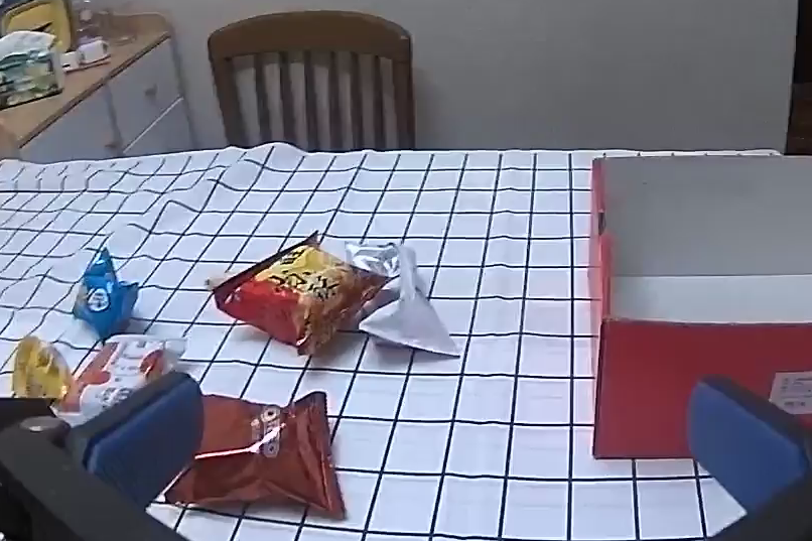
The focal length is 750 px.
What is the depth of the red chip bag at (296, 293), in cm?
57.9
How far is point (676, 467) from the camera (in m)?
0.43
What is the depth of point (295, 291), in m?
0.54
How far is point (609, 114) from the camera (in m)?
1.54
